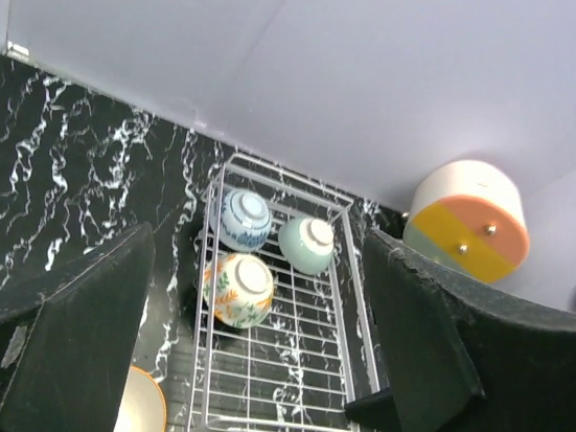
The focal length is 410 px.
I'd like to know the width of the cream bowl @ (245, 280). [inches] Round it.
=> about 3 in
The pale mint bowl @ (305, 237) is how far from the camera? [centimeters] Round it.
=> about 71 cm
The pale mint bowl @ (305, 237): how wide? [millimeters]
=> about 94 mm
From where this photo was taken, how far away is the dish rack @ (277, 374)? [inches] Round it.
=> about 25 in
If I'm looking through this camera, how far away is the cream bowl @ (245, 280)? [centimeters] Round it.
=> about 58 cm
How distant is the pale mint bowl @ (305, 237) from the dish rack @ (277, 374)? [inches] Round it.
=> about 9 in
